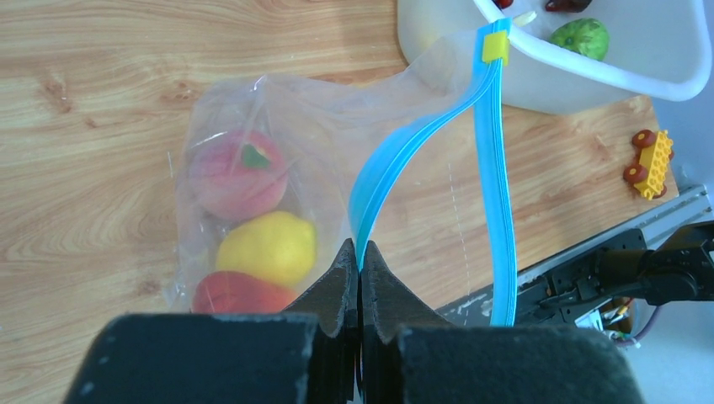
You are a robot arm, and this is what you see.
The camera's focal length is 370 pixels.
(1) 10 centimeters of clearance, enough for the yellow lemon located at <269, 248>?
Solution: yes
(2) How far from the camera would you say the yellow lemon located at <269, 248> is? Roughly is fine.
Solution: ~0.27 meters
